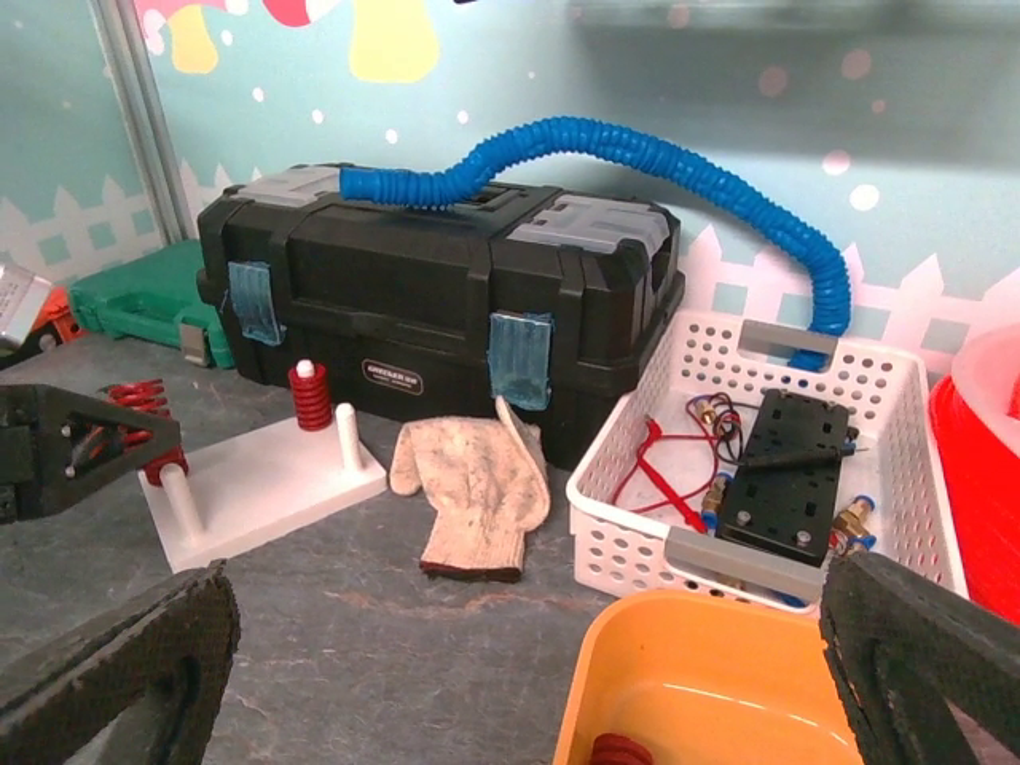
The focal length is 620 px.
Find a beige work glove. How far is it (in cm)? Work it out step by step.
Location: (480, 469)
Endpoints: (453, 418), (499, 581)
Size in the image = √((499 − 453)² + (581 − 418)²) = 169 px
Real size ≈ 12.2 cm
Distance = focal length × real size / size in the image = 620 × 12.2 / 169 = 44.8 cm
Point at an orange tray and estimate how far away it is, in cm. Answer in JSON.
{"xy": [713, 681], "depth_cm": 33.2}
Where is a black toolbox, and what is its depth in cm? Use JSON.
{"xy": [536, 295], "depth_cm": 42.1}
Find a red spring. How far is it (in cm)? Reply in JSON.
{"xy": [313, 407], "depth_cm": 50.9}
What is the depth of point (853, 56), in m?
0.456
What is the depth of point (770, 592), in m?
0.350
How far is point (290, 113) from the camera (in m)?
0.679
